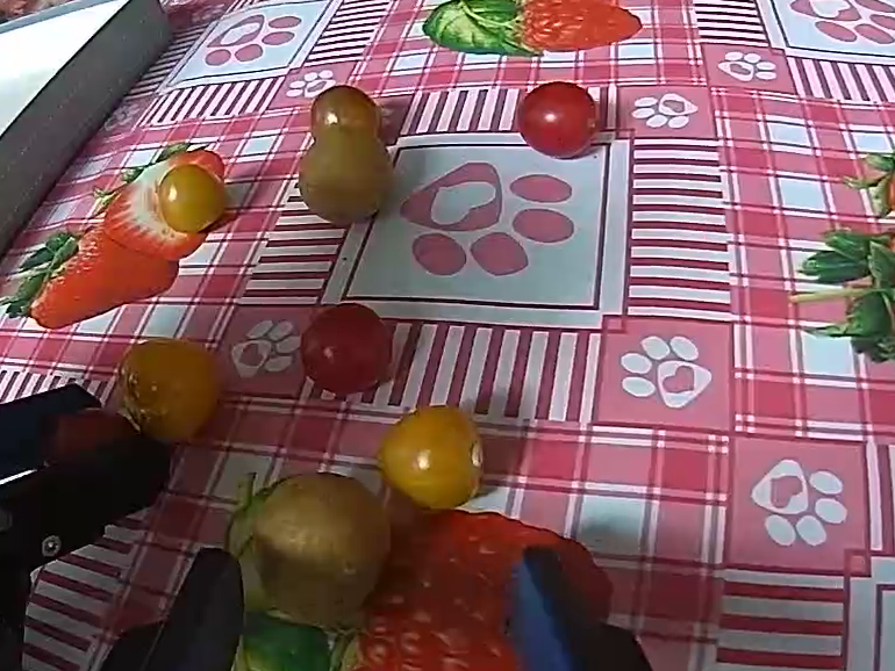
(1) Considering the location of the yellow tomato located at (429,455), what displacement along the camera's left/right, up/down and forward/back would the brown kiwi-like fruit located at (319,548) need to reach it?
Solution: Right: 0.8 in / up: 0.6 in / forward: 0.4 in.
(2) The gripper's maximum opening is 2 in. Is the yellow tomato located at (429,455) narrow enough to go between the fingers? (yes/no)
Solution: Yes.
